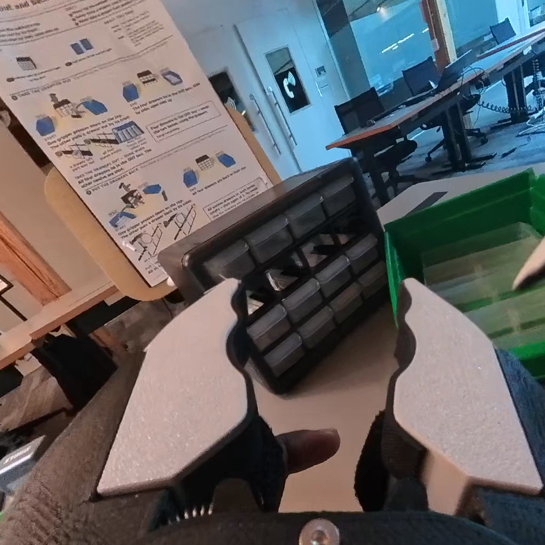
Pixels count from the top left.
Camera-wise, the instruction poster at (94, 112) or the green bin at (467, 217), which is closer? green bin
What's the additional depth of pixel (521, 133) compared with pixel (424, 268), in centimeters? 278.1
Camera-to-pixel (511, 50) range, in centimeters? 315.5
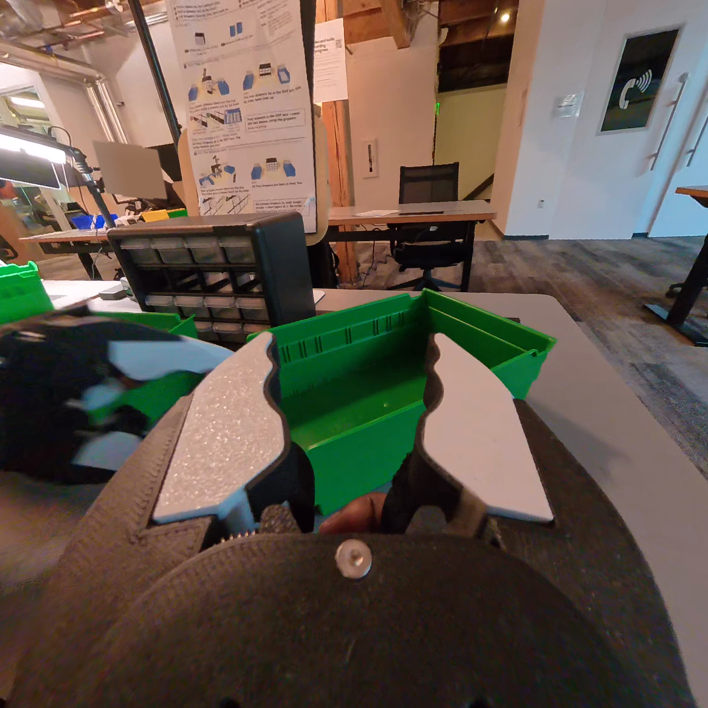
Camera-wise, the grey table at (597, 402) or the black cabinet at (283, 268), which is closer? grey table
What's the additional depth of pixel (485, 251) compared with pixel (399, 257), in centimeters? 174.6
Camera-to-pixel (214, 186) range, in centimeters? 63.8
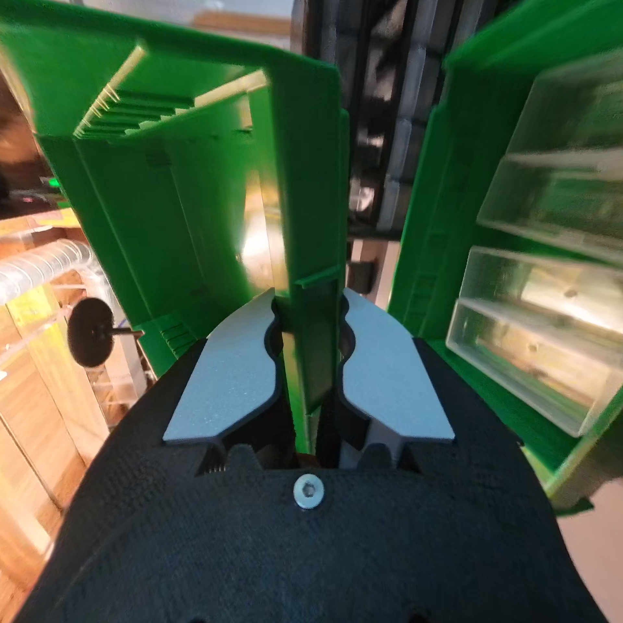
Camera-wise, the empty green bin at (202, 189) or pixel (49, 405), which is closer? empty green bin at (202, 189)
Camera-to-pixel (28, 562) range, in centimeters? 254.8
